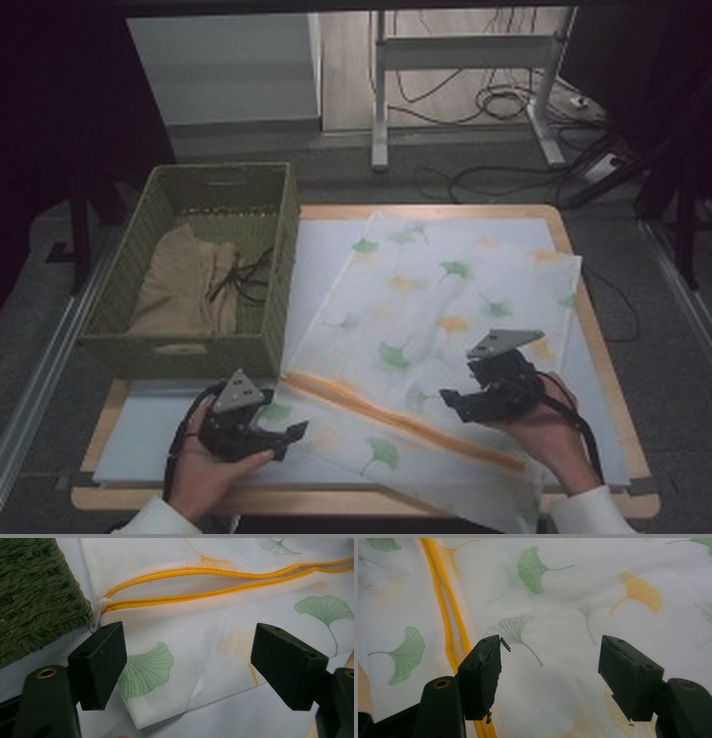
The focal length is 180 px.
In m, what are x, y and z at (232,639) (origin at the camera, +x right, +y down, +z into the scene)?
(0.043, 0.002, 0.141)

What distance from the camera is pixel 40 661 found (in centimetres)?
11.3

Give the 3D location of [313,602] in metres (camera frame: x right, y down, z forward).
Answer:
(0.132, -0.034, 0.173)

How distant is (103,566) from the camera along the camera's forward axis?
0.526ft

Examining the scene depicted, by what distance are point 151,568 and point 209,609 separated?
0.219 ft

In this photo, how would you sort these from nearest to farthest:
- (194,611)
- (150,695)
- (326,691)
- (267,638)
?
(326,691)
(267,638)
(150,695)
(194,611)

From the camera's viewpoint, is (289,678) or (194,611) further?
(194,611)

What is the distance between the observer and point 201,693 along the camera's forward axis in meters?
0.118

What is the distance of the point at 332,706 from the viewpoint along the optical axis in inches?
2.48

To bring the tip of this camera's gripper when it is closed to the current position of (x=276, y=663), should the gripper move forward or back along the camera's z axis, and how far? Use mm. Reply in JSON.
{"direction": "back", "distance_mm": 21}

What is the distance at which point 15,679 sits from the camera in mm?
107

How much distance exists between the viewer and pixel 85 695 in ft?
0.233

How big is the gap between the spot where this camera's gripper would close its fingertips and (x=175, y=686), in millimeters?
38

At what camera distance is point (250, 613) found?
157 mm

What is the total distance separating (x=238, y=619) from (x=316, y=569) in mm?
126

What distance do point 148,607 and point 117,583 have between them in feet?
0.119

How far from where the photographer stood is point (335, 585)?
193 mm

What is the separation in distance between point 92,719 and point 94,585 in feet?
0.336

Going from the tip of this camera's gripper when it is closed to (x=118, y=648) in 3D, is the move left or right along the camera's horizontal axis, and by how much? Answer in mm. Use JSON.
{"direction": "left", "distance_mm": 34}

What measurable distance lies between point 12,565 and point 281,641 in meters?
0.120

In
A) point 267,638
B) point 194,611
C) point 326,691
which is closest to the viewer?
point 326,691

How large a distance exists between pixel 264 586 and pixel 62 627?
0.576 ft

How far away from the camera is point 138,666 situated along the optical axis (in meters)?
0.121

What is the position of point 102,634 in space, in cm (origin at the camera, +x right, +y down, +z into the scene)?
(-3.5, -0.2, 8.4)

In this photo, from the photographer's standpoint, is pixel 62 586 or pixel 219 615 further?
pixel 219 615

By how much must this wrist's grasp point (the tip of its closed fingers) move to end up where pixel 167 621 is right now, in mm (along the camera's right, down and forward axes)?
(-12, -8, 34)

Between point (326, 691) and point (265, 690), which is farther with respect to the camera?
point (265, 690)
